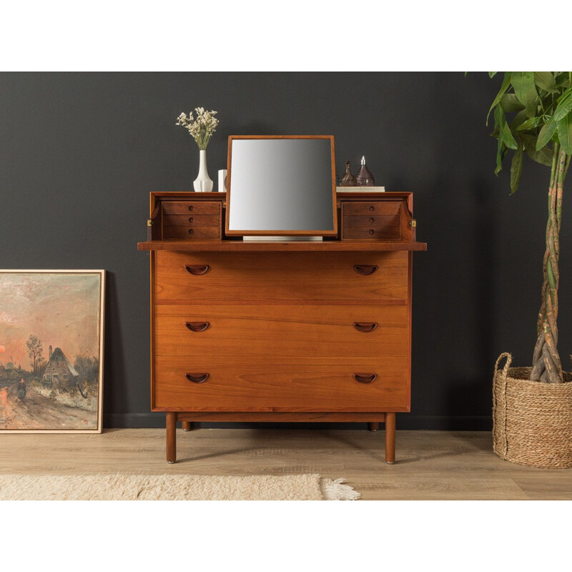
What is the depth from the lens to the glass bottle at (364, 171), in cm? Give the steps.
Edge pixels: (363, 155), (363, 186)
Real size across the line of sight: about 17.2 cm
Size in the image = 186 - 155 = 31 px
Focal length: about 550 px
Distance = focal length * real size / size in the image = 550 * 17.2 / 31 = 305.2 cm
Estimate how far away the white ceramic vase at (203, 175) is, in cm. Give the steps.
Edge pixels: (203, 149), (203, 192)
Real size across the line of sight: about 23.8 cm
Size in the image = 192 - 149 = 43 px
Distance = focal length * real size / size in the image = 550 * 23.8 / 43 = 304.4 cm
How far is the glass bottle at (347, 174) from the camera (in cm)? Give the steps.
Edge pixels: (347, 160), (347, 186)
Real size across the line of sight: about 14.8 cm
Size in the image = 186 - 160 = 26 px
Distance = focal length * real size / size in the image = 550 * 14.8 / 26 = 313.1 cm
